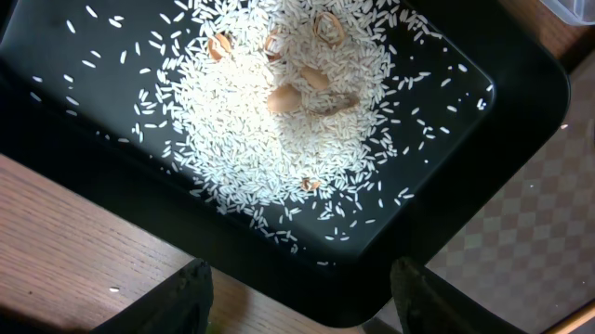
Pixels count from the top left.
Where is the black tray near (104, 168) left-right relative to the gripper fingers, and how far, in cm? left 11.0
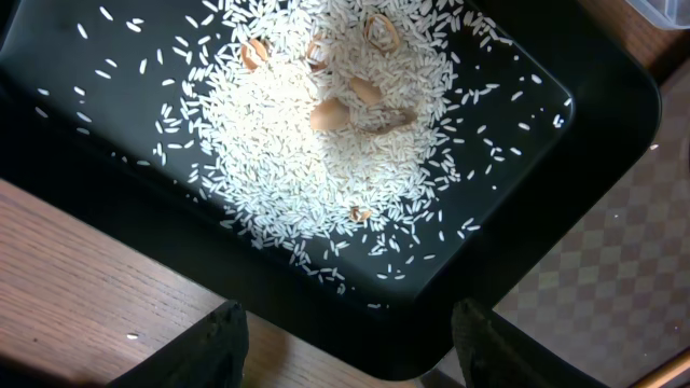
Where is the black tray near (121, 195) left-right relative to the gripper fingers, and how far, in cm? left 11.0
